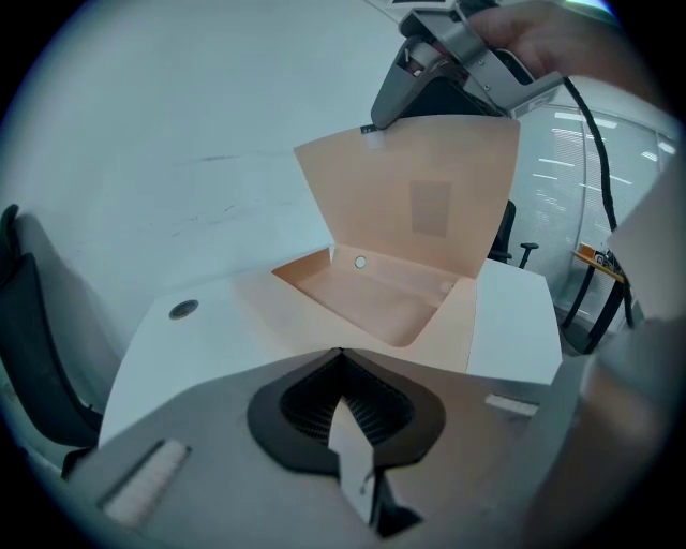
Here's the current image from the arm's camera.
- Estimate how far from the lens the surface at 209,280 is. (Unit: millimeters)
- About 356 mm.
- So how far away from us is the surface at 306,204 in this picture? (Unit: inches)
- About 18.4 in.
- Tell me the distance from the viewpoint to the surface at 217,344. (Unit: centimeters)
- About 19.0 cm.
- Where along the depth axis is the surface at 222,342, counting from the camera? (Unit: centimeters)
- About 19.4 cm.
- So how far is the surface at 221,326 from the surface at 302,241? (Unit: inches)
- About 13.4 in.
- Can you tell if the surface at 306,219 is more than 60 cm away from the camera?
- No.
